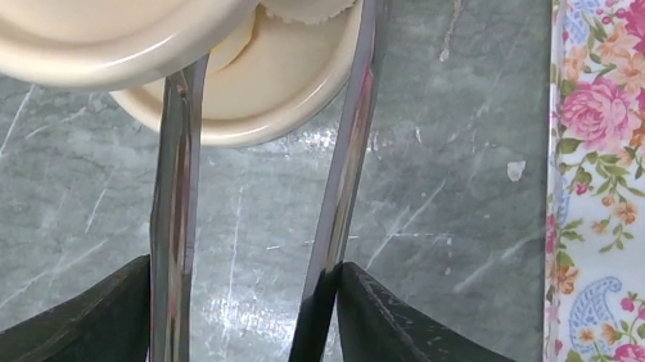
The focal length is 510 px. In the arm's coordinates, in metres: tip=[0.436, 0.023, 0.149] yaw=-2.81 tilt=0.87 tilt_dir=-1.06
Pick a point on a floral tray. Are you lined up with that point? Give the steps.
Floral tray: at (612, 275)
Going straight down, the gripper lands at: (307, 236)
Error right in the image ≈ 0.151 m
Error up in the image ≈ -0.015 m
Image right, in the arm's axes = (cos(yaw), sin(yaw)) = (cos(-2.81), sin(-2.81)) = (-0.946, -0.326)
Image up, in the arm's axes = (-sin(yaw), cos(yaw)) = (0.326, -0.946)
Move = error right × image right + error up × image up = 0.151 × (-0.946, -0.326) + (-0.015) × (0.326, -0.946) = (-0.148, -0.035) m
New position = tip + move = (0.436, 0.023) + (-0.148, -0.035) = (0.288, -0.012) m
Length of the move = √((-0.148)² + (-0.035)²) = 0.152 m
Lined up (within 0.02 m)? 0.152 ≥ 0.02, so no
